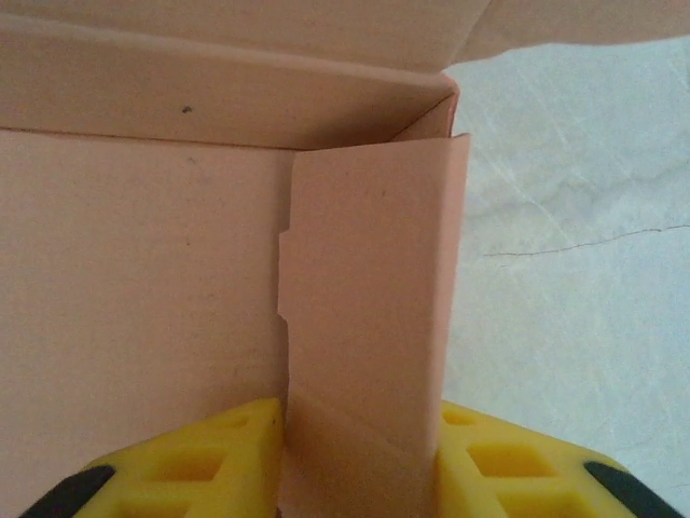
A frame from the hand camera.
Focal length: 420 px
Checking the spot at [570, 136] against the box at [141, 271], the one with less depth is the box at [141, 271].
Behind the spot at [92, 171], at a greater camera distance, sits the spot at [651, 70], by 34 mm.
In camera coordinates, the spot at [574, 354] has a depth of 127 mm.
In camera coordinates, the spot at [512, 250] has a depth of 116 mm.
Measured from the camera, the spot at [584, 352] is 128 mm away.
